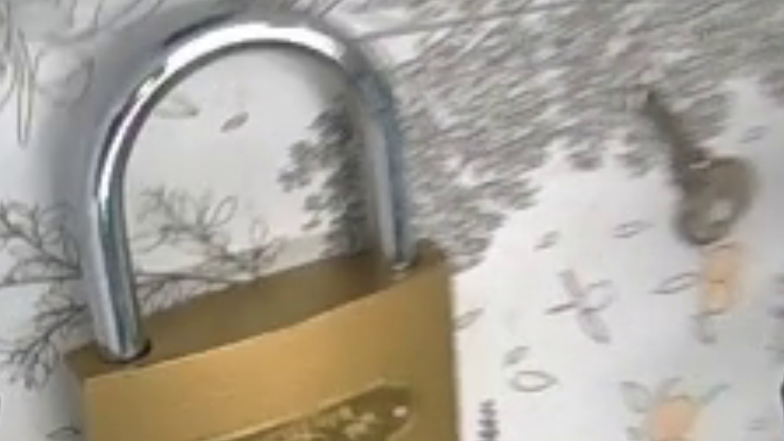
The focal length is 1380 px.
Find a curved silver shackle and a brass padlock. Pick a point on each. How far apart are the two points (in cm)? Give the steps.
Curved silver shackle: pixel (246, 26), depth ~ 21.0 cm
Brass padlock: pixel (271, 428), depth ~ 22.5 cm
Offset across the image ~ 6.4 cm
Depth offset = 22.5 - 21.0 = 1.5 cm
Straight-line distance = sqrt(offset across the image**2 + depth offset**2) = sqrt(6.4**2 + 1.5**2) = 6.6 cm
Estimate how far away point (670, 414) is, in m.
0.29
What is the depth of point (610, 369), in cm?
28.1
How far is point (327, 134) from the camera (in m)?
0.23
